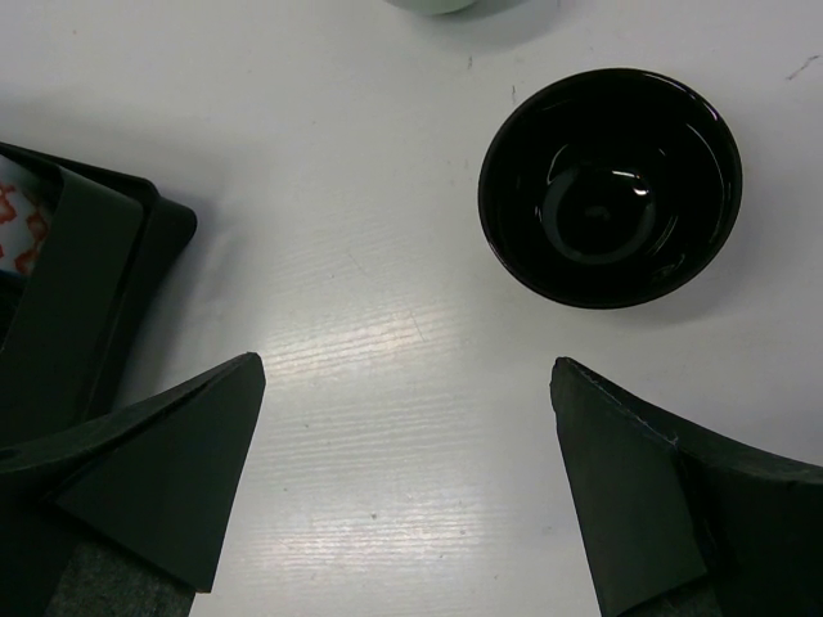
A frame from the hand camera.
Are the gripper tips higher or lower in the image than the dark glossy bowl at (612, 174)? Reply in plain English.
In the image, the gripper tips appear lower than the dark glossy bowl at (612, 174).
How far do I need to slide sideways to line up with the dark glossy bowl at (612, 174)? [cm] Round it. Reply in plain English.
Best guess: 10 centimeters right.
